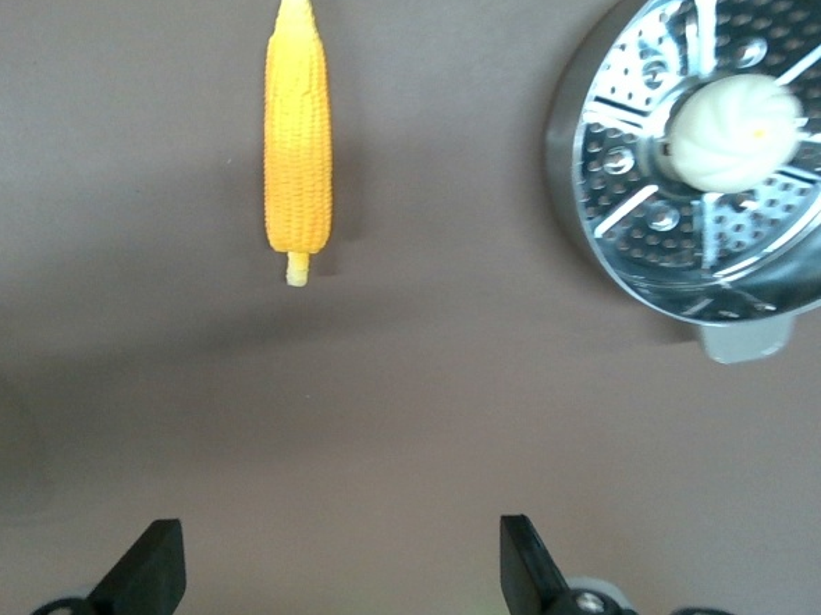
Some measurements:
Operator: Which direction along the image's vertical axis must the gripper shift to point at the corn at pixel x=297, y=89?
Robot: up
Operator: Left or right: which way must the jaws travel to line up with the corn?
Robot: left
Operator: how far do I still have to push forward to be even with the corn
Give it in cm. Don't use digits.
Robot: twenty-three centimetres
